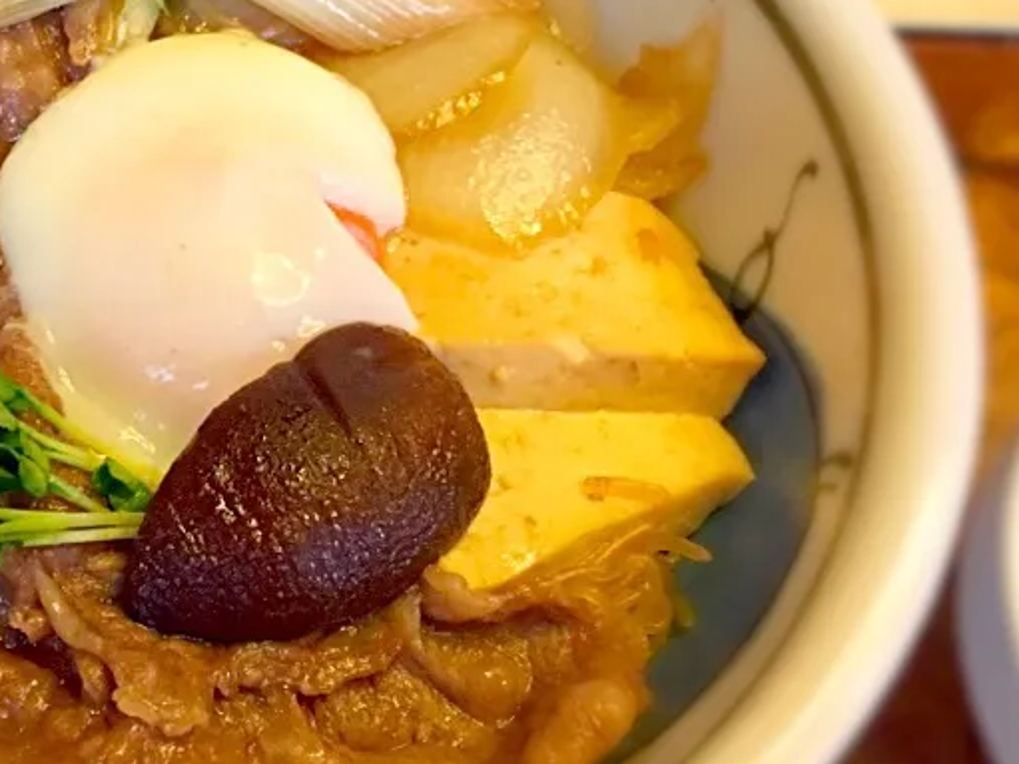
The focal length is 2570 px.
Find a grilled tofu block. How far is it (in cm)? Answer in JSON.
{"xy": [581, 318], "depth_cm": 30.1}
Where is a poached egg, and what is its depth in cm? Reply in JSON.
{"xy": [196, 232], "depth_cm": 29.1}
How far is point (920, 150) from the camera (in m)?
0.277
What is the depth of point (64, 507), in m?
0.281
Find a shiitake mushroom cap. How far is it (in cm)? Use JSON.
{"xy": [310, 495], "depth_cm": 26.4}
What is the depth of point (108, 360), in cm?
29.0
